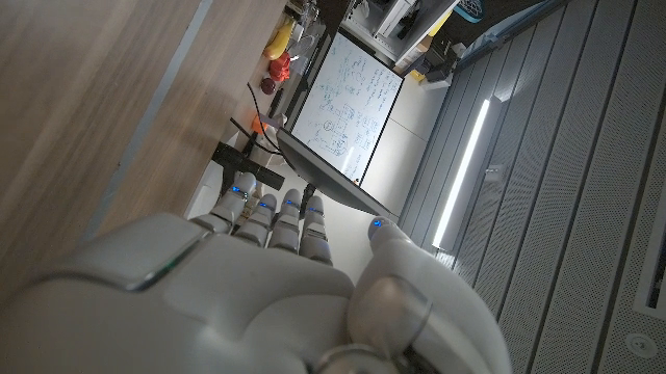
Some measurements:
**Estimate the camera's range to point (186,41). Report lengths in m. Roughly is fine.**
In camera coordinates, point (186,41) has a depth of 0.23 meters.

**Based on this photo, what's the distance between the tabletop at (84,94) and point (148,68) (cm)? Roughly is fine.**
As the crow flies, the tabletop at (84,94) to point (148,68) is 6 centimeters.

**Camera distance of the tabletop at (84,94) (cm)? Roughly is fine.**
Along the camera's viewing axis, the tabletop at (84,94) is 15 centimeters out.

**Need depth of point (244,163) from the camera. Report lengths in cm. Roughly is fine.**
In camera coordinates, point (244,163) has a depth of 53 centimeters.

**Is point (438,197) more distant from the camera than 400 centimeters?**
nope

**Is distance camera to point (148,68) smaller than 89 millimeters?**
nope

